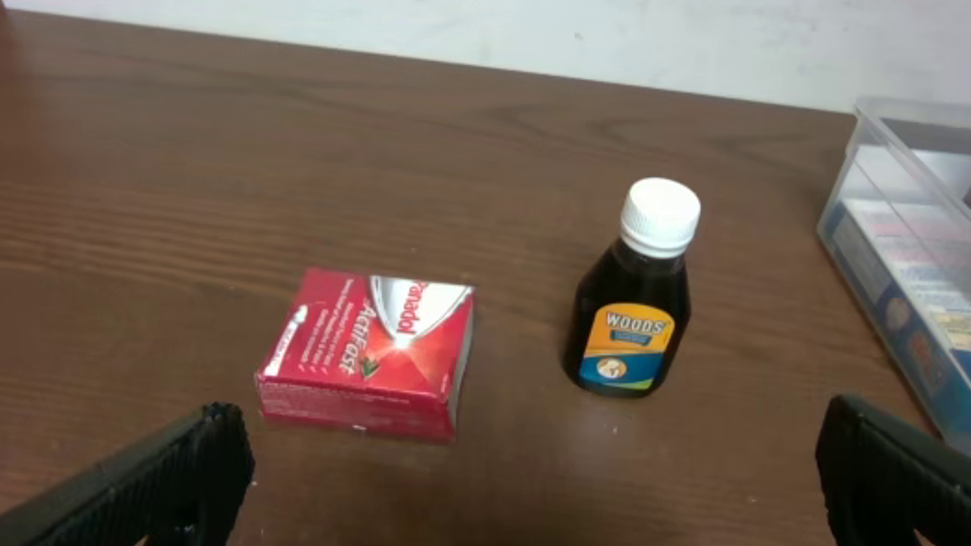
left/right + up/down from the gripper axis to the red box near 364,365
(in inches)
To center the red box near 364,365 on the tool axis, the gripper moves 2.6 in left and 3.9 in down.
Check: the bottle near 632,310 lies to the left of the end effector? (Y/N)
N
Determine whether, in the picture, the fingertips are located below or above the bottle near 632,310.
In the picture, the fingertips are below the bottle near 632,310.
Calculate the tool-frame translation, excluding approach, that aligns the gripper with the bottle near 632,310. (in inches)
To center the bottle near 632,310 on the tool axis, the gripper moves 2.0 in right and 3.1 in down.
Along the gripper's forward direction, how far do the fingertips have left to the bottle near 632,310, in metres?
Along where the gripper points, the separation between its tips and the bottle near 632,310 is 0.148 m.
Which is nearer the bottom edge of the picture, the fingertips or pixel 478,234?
The fingertips are nearer the bottom of the picture than pixel 478,234.
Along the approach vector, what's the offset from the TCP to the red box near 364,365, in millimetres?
The red box near 364,365 lies ahead of the gripper tips, along the gripper axis, by 135 mm.
